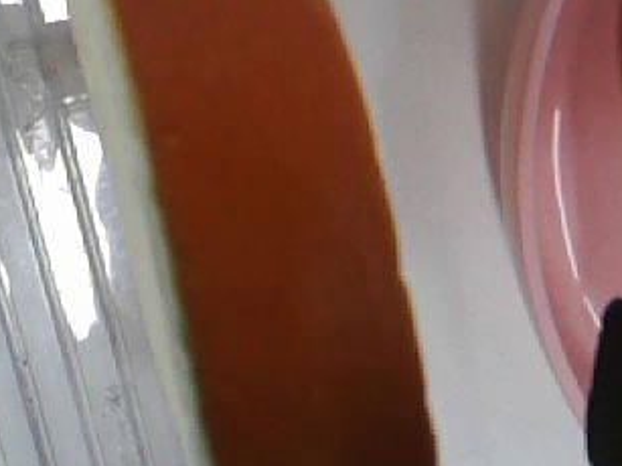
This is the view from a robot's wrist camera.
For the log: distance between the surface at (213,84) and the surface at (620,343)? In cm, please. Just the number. 6.3
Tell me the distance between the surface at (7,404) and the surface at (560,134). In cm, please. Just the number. 13.5
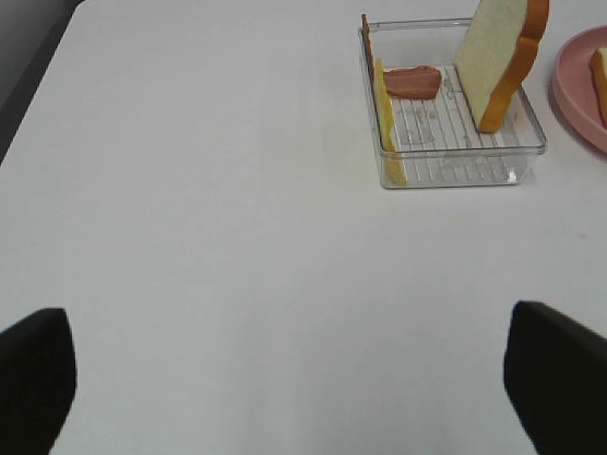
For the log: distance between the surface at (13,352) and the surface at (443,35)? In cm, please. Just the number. 55.1
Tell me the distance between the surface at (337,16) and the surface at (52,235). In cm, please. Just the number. 40.7
